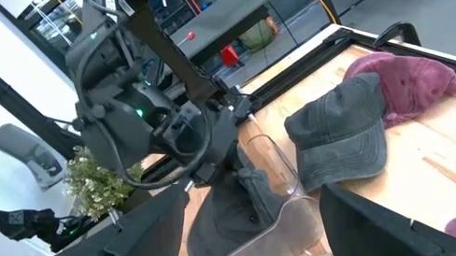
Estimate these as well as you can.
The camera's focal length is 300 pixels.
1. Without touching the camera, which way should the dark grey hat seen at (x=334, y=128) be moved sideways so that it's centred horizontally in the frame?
left
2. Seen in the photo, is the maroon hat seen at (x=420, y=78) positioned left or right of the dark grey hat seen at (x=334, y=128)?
right
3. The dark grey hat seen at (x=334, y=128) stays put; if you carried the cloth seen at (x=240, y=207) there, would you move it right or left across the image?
right
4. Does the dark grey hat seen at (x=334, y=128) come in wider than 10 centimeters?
yes
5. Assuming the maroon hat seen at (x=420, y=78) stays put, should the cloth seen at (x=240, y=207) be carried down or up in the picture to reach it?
up
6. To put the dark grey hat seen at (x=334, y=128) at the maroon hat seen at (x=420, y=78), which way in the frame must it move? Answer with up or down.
up
